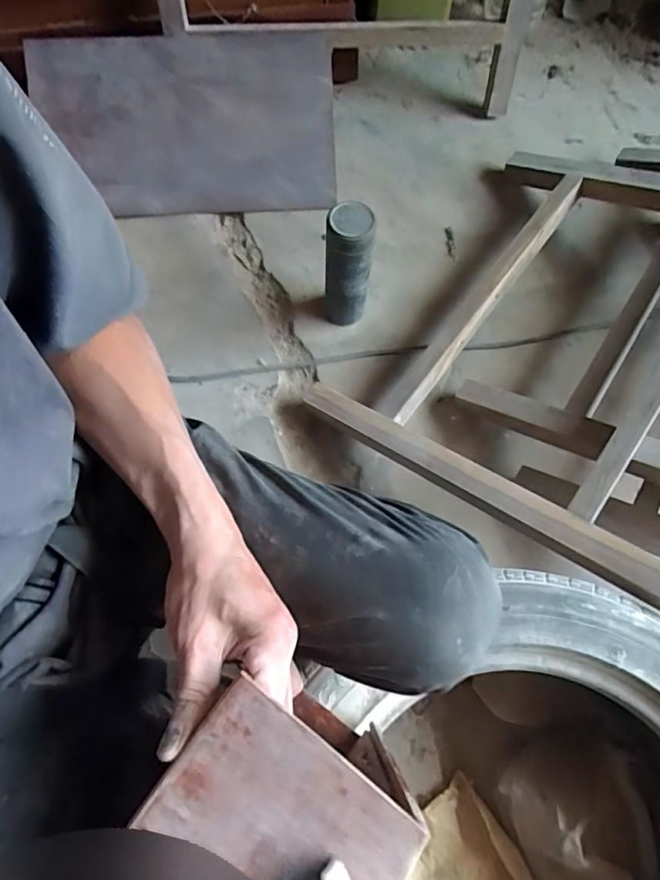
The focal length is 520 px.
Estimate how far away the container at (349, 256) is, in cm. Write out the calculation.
Opposite edges: (353, 201), (341, 326)
Physical span ~ 19.4 cm
Apparent span = sqrt((353 - 341)**2 + (326 - 201)**2) = 126 px
Distance = focal length * physical span / apparent span = 520 * 19.4 / 126 = 80.1 cm
